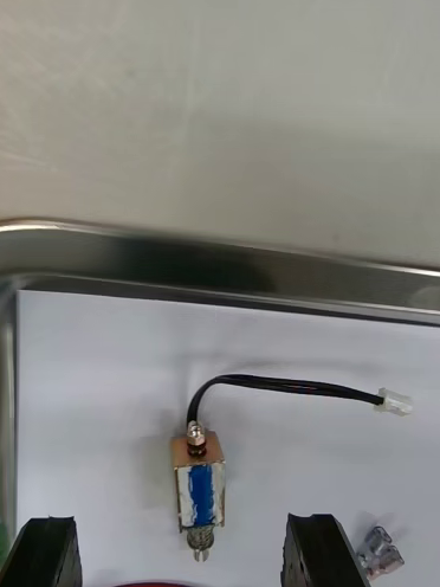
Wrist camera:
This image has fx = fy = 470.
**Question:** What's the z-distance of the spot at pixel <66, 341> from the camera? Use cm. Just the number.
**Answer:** 13.4

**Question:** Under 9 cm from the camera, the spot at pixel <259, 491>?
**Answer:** no

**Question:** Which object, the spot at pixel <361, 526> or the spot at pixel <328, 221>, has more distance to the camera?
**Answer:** spot at pixel <361, 526>

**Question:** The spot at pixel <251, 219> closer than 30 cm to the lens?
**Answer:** yes

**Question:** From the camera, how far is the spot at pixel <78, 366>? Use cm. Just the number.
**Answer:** 13.7

